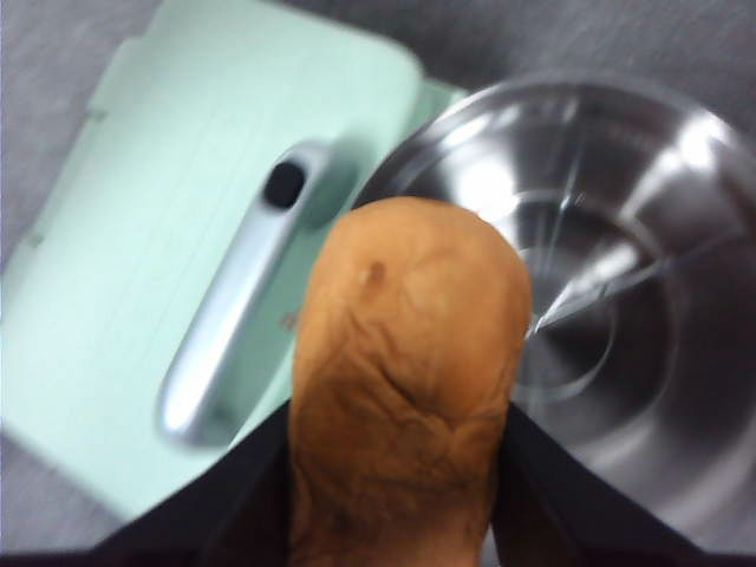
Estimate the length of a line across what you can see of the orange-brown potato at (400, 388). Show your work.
Real size ≈ 3.9 cm
Edges: (293, 373), (508, 404)
Apparent size = √((508 − 293)² + (404 − 373)²) = 217 px
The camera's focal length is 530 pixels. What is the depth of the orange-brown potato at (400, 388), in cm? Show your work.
Distance from the camera = focal length × real size ÷ apparent size = 530 × 3.9 ÷ 217 = 9.5 cm
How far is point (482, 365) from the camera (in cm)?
9.2
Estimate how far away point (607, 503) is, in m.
0.076
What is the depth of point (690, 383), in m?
0.214
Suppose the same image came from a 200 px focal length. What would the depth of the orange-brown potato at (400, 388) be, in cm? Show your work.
Distance from the camera = focal length × real size ÷ apparent size = 200 × 3.9 ÷ 217 = 3.6 cm
